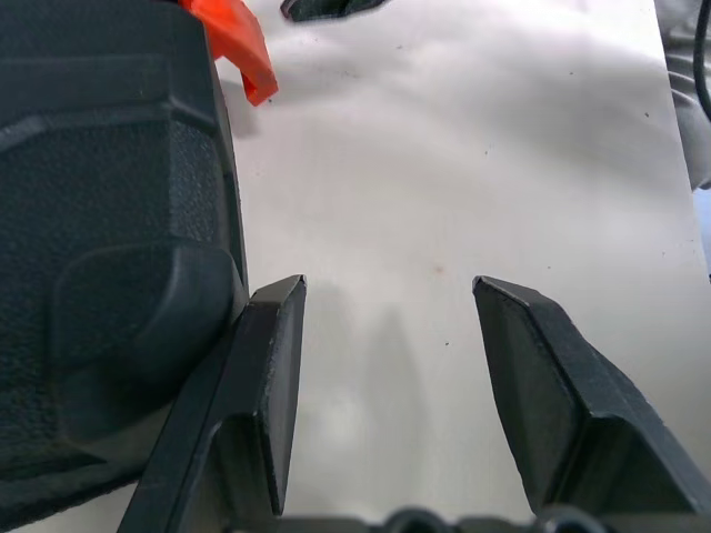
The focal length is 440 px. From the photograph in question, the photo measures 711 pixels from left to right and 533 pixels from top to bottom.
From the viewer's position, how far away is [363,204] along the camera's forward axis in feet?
0.52

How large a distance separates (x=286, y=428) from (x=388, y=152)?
0.12 metres

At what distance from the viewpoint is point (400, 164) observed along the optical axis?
0.17m

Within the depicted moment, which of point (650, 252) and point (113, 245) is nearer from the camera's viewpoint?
point (113, 245)

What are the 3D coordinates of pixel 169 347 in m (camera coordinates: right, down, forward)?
(-0.026, 0.011, 0.062)

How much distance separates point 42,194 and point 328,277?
0.09 metres

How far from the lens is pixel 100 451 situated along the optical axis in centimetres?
6.4

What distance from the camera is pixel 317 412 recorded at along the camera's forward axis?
11.9cm

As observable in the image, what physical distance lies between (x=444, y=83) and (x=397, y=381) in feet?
0.47

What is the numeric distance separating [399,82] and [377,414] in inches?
5.72

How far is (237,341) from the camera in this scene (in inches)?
2.76

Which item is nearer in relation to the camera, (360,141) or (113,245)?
(113,245)

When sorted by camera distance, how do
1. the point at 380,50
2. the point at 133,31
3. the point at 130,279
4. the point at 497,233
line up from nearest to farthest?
the point at 130,279
the point at 133,31
the point at 497,233
the point at 380,50

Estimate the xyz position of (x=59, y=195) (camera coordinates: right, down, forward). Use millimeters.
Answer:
(-43, -11, 64)

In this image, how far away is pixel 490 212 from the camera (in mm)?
167

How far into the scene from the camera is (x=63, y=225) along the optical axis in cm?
6.2

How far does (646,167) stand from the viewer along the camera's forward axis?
0.20 m

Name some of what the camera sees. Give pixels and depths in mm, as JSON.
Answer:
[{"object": "case wall", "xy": [100, 221], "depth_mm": 63}]
